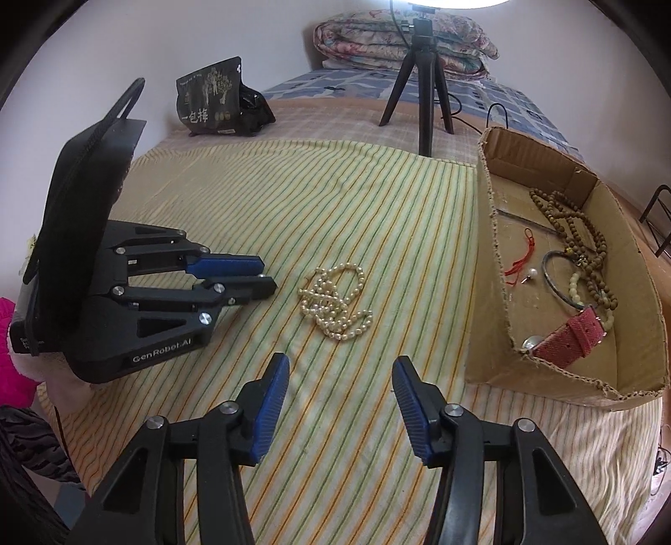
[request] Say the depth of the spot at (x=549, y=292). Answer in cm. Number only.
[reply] 15.5
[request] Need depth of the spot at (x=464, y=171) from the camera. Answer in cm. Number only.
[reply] 25.5
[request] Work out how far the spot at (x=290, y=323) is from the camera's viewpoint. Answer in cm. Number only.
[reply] 16.8
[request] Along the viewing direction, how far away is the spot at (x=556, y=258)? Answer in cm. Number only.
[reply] 17.1
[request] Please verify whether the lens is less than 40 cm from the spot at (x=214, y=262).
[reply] Yes.
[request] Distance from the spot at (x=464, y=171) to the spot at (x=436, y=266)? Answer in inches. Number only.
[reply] 6.4
